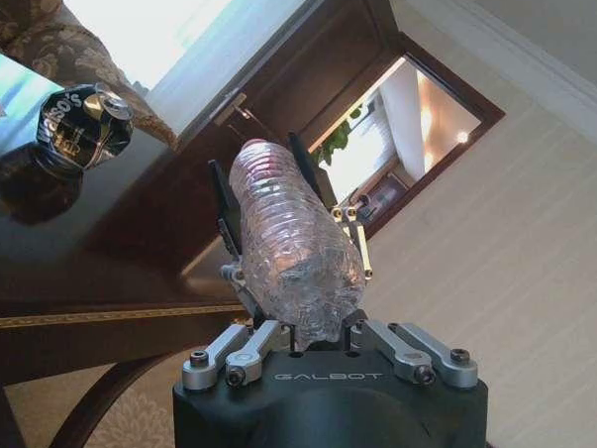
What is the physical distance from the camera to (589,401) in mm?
2026

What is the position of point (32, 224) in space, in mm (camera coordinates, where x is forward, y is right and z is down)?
(361, -250, 0)

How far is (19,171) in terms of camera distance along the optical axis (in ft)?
1.310

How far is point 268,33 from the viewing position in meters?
2.199

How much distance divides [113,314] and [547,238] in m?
2.439

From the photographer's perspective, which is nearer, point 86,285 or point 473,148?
point 86,285

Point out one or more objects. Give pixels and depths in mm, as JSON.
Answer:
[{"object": "dark crushed can", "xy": [81, 123], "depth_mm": 464}]

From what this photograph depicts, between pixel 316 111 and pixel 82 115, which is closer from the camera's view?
pixel 82 115

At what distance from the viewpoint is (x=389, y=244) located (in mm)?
2511

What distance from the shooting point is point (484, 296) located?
2276 mm

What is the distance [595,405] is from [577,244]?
844 mm

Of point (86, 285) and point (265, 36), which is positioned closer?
point (86, 285)

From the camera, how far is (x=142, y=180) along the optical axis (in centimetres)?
65.6

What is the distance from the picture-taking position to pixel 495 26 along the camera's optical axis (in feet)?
8.132

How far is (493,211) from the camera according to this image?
234.2cm

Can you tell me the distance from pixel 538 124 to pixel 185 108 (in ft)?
6.918

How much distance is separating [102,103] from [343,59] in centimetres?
226.7

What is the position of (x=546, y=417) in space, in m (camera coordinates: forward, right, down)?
(2.077, 1.327, 1.039)
